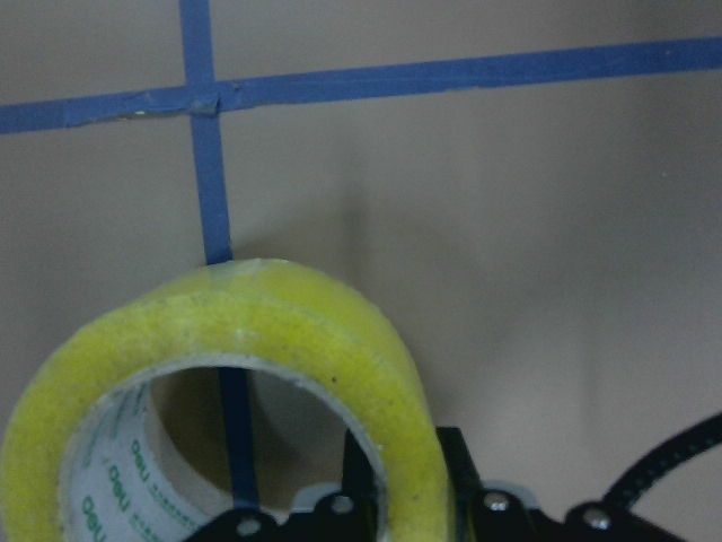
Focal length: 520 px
<question>Which lies at a shorter distance from the camera: the surface at (x=601, y=248) or the surface at (x=449, y=506)?</question>
<answer>the surface at (x=449, y=506)</answer>
<question>Please determine whether the surface at (x=698, y=154) is closer to the camera than the surface at (x=323, y=523).</question>
<answer>no</answer>
<question>What distance is the surface at (x=684, y=286) from the camera at? No need to be exact. Say it as you would aloud.</question>
<answer>one hundred seventy-nine millimetres</answer>
<question>How far off is the surface at (x=223, y=38) from whoever took this picture? No need to be exact. Say it as you would aloud.</question>
<answer>one hundred seventy-six millimetres</answer>
<question>Give the 3D distance separating the surface at (x=684, y=286) and the surface at (x=601, y=248). No need to be exact. Say it as you would aloud.</question>
<answer>thirty-one millimetres</answer>
